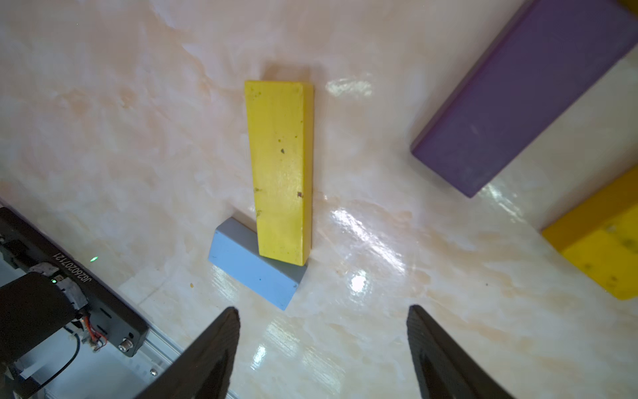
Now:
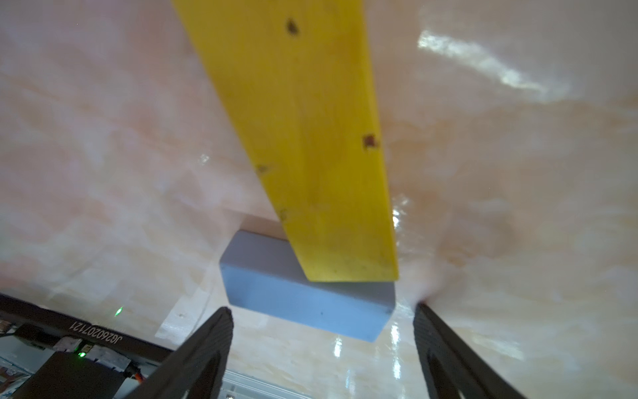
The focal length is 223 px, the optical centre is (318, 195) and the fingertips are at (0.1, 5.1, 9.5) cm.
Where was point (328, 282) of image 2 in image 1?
[269, 258]
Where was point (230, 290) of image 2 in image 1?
[212, 249]
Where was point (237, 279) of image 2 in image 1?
[221, 242]
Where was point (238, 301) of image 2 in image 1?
[213, 258]
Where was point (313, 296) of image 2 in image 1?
[259, 265]
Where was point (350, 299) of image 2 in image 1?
[277, 272]
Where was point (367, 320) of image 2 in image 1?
[283, 289]
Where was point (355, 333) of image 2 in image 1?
[273, 299]
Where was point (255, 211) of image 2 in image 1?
[243, 210]
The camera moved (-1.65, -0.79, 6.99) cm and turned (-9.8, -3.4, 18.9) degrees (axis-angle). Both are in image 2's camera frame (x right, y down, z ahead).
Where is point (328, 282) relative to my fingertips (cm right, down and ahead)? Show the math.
In image 1: (269, 258)
Lens distortion: small
With the camera's turn undone = (269, 258) rotated by (9.8, 3.4, -18.9) degrees = (300, 228)
Shift in y = 228 − 282 = -54 px
Pixels from centre = 228 − 195 = 33 px
Depth = (focal length × move down − pixels from centre × move ahead) / shift = (223 × (-0.79) − 33 × 6.99) / (-54) = (-176.17 − 230.67) / (-54) = -406.84 / (-54) = 7.5 cm
Right of the camera ≈ 0.3 cm
Down from the camera ≈ 2.7 cm
From the fingertips = (right, down, depth) − fingertips = (0.3, 2.7, 7.5) − (0.1, 5.1, 9.5) = (0.2, -2.4, -2.0) cm
Between the fingers? no
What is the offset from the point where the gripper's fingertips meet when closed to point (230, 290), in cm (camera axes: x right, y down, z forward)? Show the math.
In image 1: (212, 249)
Lens distortion: small
With the camera's turn undone = (212, 249) rotated by (9.8, 3.4, -18.9) degrees = (247, 237)
Shift in y = 237 − 290 = -53 px
Pixels from centre = 237 − 195 = 42 px
Depth = (focal length × move down − pixels from centre × move ahead) / shift = (223 × (-0.79) − 42 × 6.99) / (-53) = (-176.17 − 293.58) / (-53) = -469.75 / (-53) = 8.9 cm
Right of the camera ≈ -3.5 cm
Down from the camera ≈ 3.5 cm
From the fingertips = (right, down, depth) − fingertips = (-3.5, 3.5, 8.9) − (0.1, 5.1, 9.5) = (-3.6, -1.6, -0.6) cm
Between the fingers? maybe
